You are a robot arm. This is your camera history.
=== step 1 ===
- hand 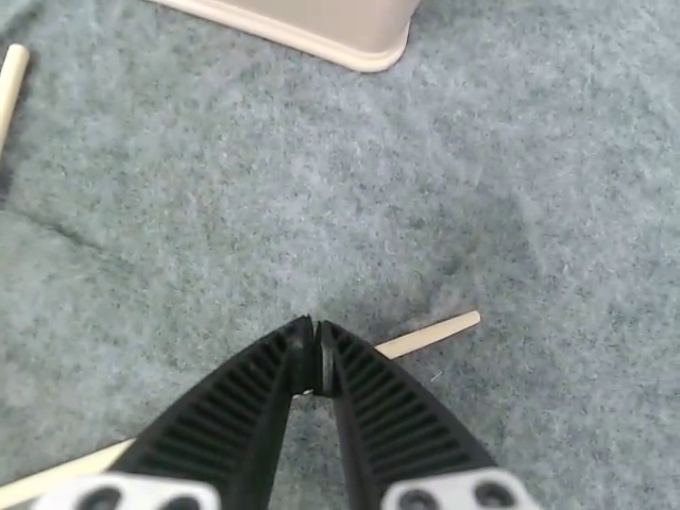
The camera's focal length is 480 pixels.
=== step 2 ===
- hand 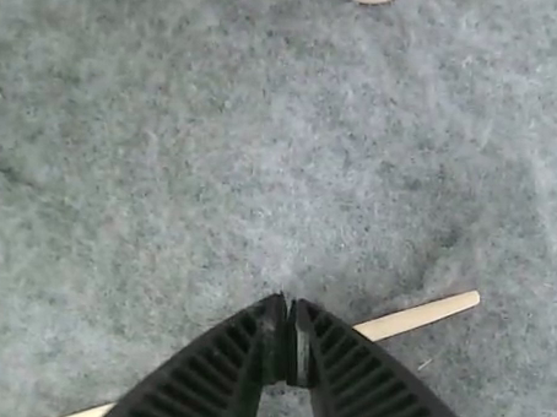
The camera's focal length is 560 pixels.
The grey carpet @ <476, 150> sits 18 centimeters from the camera.
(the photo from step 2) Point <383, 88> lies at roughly 17 centimeters from the camera.
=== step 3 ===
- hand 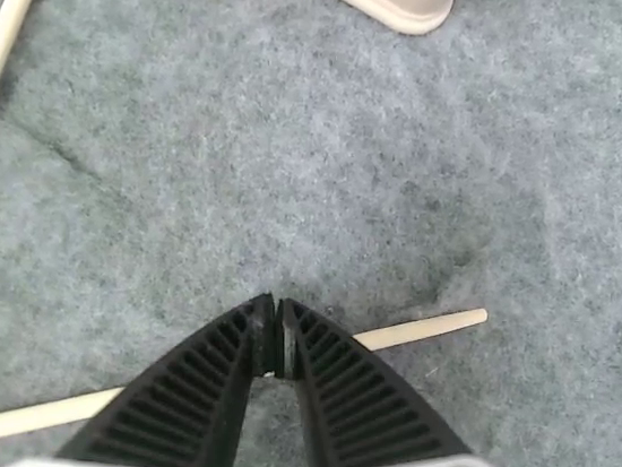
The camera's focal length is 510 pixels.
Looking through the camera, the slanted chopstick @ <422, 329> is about 16 centimeters away.
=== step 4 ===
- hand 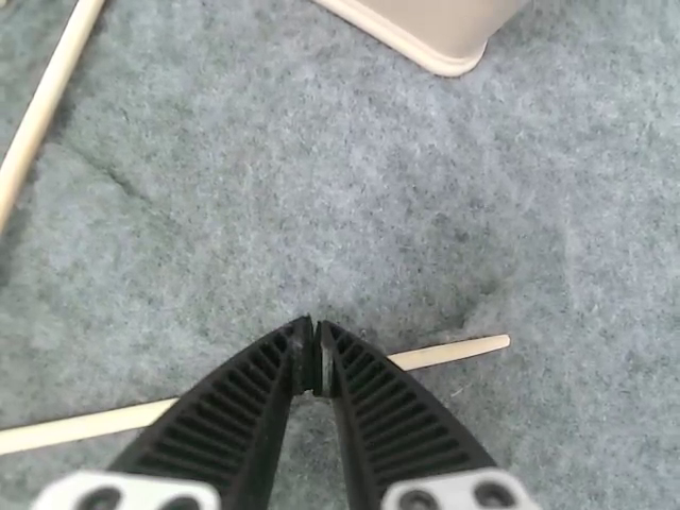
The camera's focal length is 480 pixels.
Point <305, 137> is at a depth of 16 centimeters.
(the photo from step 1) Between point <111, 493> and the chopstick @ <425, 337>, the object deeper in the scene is the chopstick @ <425, 337>.
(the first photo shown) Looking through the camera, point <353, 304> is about 16 centimeters away.
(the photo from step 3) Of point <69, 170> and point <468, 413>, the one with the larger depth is point <468, 413>.
